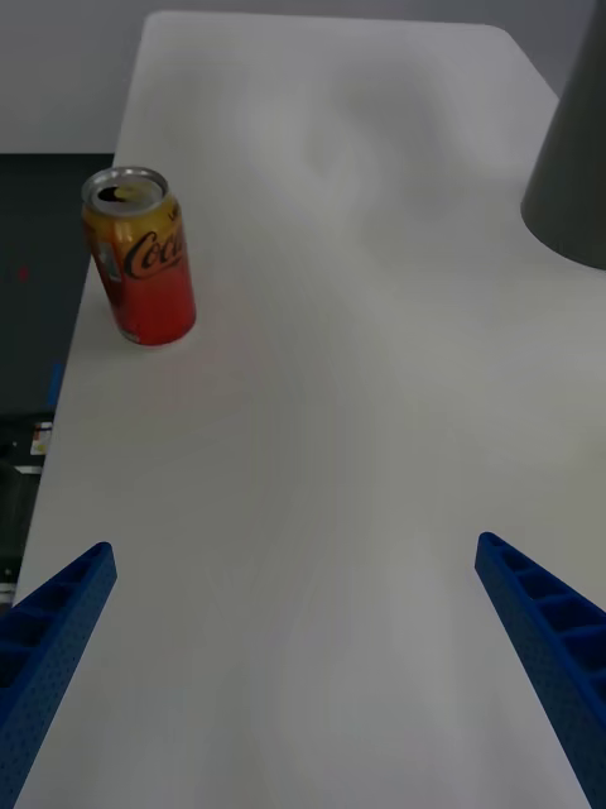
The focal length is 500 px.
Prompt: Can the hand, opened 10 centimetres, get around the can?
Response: Yes

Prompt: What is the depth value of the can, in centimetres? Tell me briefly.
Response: From where the picture was taken, the can is about 31.5 centimetres away.

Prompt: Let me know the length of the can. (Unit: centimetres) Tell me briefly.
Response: Lengthwise, the can comes in at around 12.5 centimetres.

